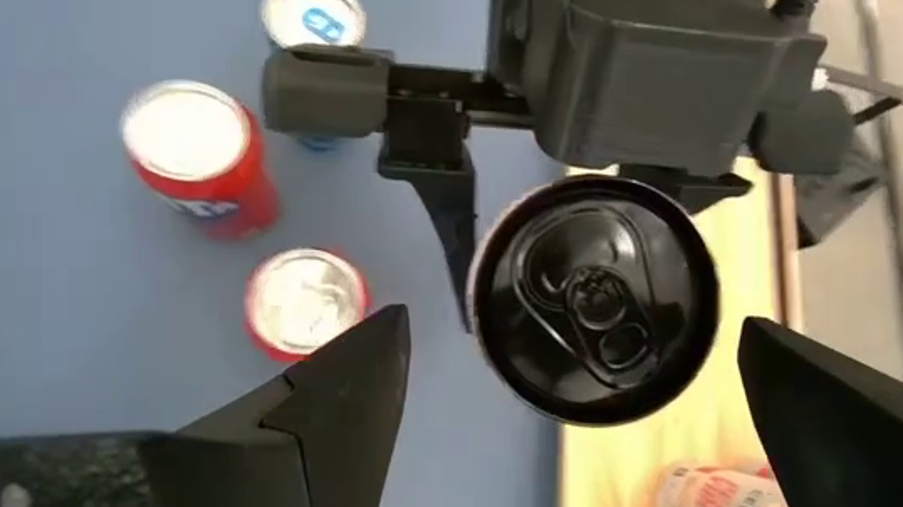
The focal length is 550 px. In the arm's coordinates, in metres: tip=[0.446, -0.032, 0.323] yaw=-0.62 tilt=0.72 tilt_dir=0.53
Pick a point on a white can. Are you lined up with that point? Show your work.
White can: pixel (720, 506)
Spot straight below the gripper: (551, 350)
Offset right in the picture ≈ 0.179 m
Offset up in the picture ≈ -0.068 m
Picture right, in the arm's axes = (cos(yaw), sin(yaw)) = (cos(-0.62), sin(-0.62)) = (0.814, -0.581)
Picture up, in the arm's axes = (-sin(yaw), cos(yaw)) = (0.581, 0.814)
Move = offset right × picture right + offset up × picture up = 0.179 × (0.814, -0.581) + (-0.068) × (0.581, 0.814) = (0.106, -0.159) m
Target = tip + move = (0.446, -0.032) + (0.106, -0.159) = (0.552, -0.191) m
Length of the move = √(0.106² + (-0.159)²) = 0.191 m
Lined up (within 0.02 m)? 0.191 ≥ 0.02, so no
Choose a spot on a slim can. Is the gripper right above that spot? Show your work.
Slim can: pixel (307, 294)
Spot straight below the gripper: (551, 350)
Offset right in the picture ≈ -0.061 m
Offset up in the picture ≈ 0.042 m
Picture right, in the arm's axes = (cos(yaw), sin(yaw)) = (cos(-0.62), sin(-0.62)) = (0.814, -0.581)
Picture up, in the arm's axes = (-sin(yaw), cos(yaw)) = (0.581, 0.814)
Move = offset right × picture right + offset up × picture up = -0.061 × (0.814, -0.581) + 0.042 × (0.581, 0.814) = (-0.025, 0.070) m
Target = tip + move = (0.446, -0.032) + (-0.025, 0.070) = (0.421, 0.038) m
Length of the move = √((-0.025)² + 0.070²) = 0.074 m
Lined up (within 0.02 m)? 0.074 ≥ 0.02, so no
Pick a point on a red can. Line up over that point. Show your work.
Red can: pixel (192, 131)
Spot straight below the gripper: (551, 350)
Offset right in the picture ≈ -0.126 m
Offset up in the picture ≈ 0.121 m
Picture right, in the arm's axes = (cos(yaw), sin(yaw)) = (cos(-0.62), sin(-0.62)) = (0.814, -0.581)
Picture up, in the arm's axes = (-sin(yaw), cos(yaw)) = (0.581, 0.814)
Move = offset right × picture right + offset up × picture up = -0.126 × (0.814, -0.581) + 0.121 × (0.581, 0.814) = (-0.032, 0.172) m
Target = tip + move = (0.446, -0.032) + (-0.032, 0.172) = (0.414, 0.140) m
Length of the move = √((-0.032)² + 0.172²) = 0.175 m
Lined up before the move (within 0.02 m)? 0.175 ≥ 0.02, so no
